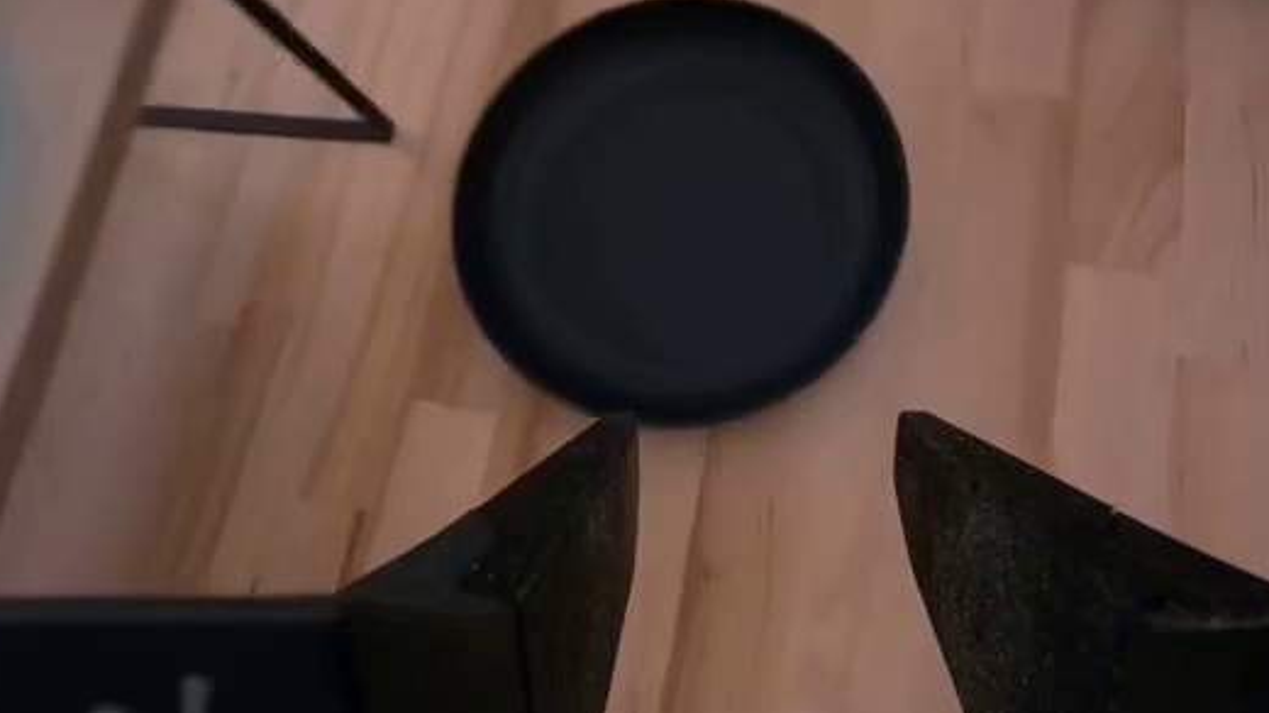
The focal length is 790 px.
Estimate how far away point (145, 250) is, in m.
0.385
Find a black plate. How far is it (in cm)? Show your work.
Location: (684, 201)
Edge pixels: (455, 209), (906, 209)
Span in pixels = 906 - 455 = 451 px
Physical span ≈ 19.4 cm
Distance = focal length · physical span / span in pixels = 790 · 19.4 / 451 = 34.0 cm
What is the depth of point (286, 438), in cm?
35.3
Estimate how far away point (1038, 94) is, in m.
0.361
